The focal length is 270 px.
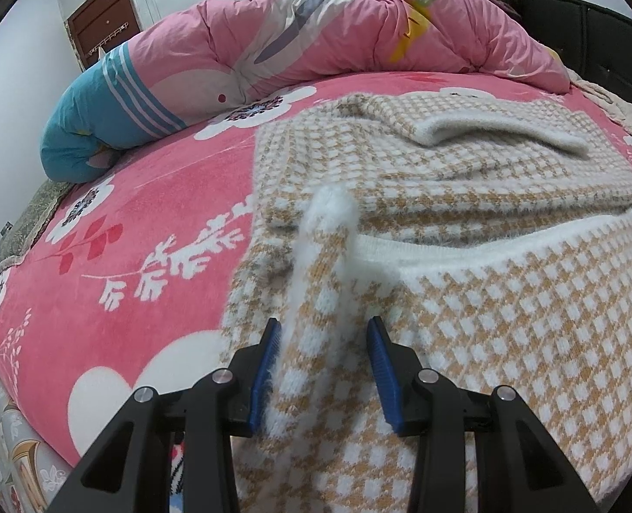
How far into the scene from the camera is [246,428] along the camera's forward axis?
6.0 centimetres

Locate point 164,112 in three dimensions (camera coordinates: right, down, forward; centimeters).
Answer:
(-33.2, -31.6, 45.5)

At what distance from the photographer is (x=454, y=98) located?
22.1 cm

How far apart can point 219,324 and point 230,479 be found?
111mm

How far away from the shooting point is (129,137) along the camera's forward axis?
48.0cm

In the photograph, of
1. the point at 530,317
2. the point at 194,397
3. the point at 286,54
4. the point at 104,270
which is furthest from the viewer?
the point at 286,54

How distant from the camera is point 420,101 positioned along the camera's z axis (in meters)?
0.222

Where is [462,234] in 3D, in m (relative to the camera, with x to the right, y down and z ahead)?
(0.082, -0.013, 0.134)

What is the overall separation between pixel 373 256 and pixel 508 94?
503 mm

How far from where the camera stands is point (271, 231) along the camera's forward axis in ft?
0.516

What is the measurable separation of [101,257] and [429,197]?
32.7 cm

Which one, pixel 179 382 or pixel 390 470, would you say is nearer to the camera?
pixel 390 470

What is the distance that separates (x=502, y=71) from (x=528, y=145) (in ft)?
1.757

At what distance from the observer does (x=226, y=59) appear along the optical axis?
441mm

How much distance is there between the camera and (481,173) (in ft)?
0.503

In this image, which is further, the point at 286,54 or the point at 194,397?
the point at 286,54

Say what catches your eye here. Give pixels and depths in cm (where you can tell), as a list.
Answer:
- checked sweater (473, 300): 10.7 cm
- door (103, 22)
- pink bed (138, 213): 27.5 cm

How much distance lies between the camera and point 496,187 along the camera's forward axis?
5.06 inches
